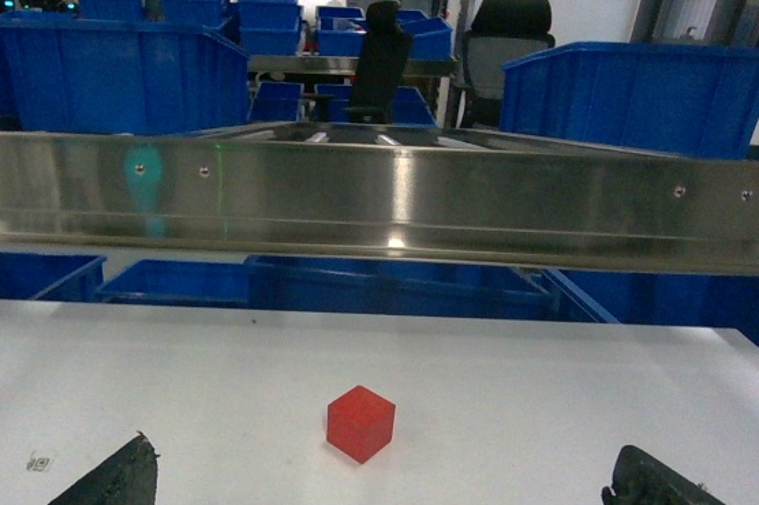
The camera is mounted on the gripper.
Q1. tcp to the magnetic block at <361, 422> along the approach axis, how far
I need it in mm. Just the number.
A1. 223

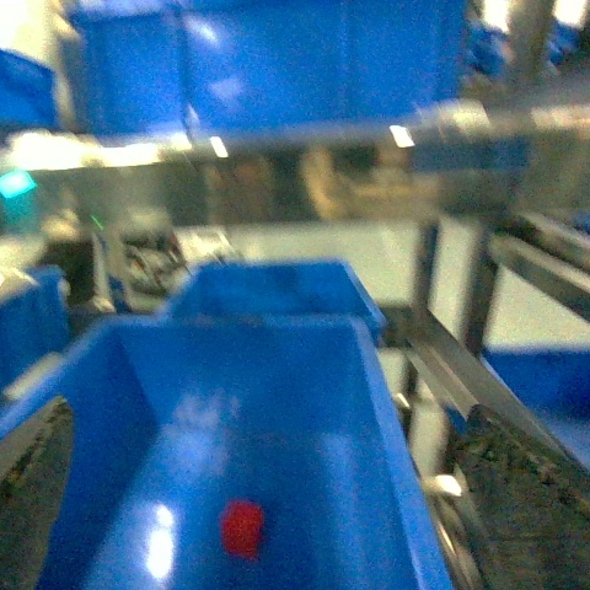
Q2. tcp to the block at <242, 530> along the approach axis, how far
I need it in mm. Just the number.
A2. 235

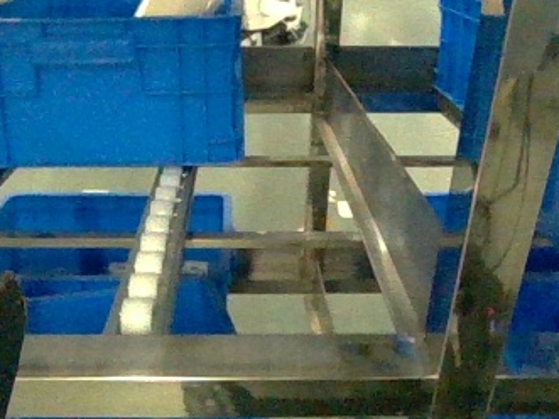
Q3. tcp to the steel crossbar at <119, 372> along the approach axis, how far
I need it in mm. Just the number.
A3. 234

